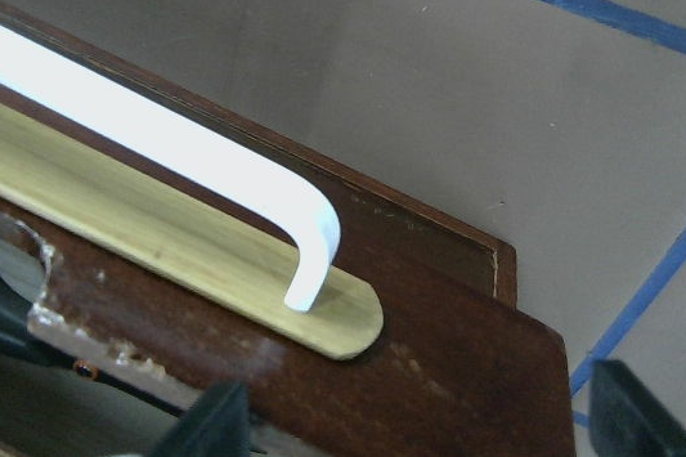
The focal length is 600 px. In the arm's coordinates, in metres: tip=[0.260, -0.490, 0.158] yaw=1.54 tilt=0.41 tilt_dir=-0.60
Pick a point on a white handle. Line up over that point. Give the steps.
White handle: pixel (75, 92)
Going straight down, the gripper lands at: (409, 377)
Error right in the image ≈ -0.076 m
Error up in the image ≈ 0.079 m
Image right, in the arm's axes = (cos(yaw), sin(yaw)) = (cos(1.54), sin(1.54)) = (0.031, 1.000)
Image up, in the arm's axes = (-sin(yaw), cos(yaw)) = (-1.000, 0.031)
Move = error right · image right + error up · image up = -0.076 · (0.031, 1.000) + 0.079 · (-1.000, 0.031) = (-0.081, -0.074) m
Target = tip + move = (0.260, -0.490) + (-0.081, -0.074) = (0.179, -0.564) m
Length of the move = √((-0.081)² + (-0.074)²) = 0.110 m
Lined up before moving (within 0.02 m)? 0.110 ≥ 0.02, so no
